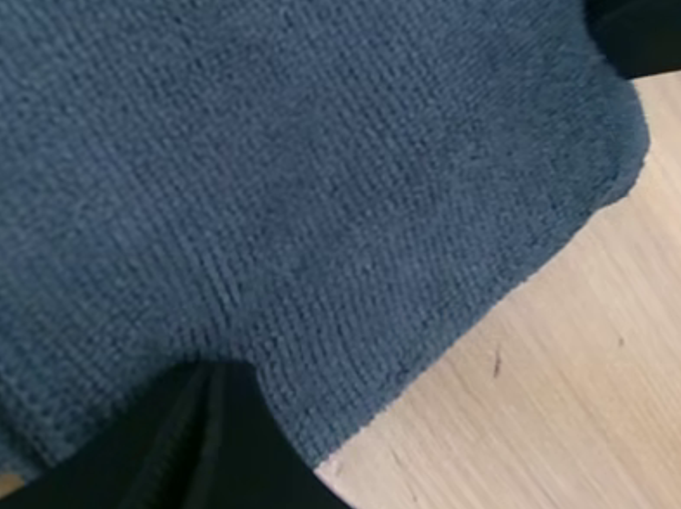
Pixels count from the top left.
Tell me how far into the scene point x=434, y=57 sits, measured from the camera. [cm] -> around 14 cm
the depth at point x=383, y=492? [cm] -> around 15 cm
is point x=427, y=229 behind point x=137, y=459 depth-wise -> yes
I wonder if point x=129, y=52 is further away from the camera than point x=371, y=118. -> no
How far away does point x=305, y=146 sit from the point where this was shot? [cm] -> around 13 cm
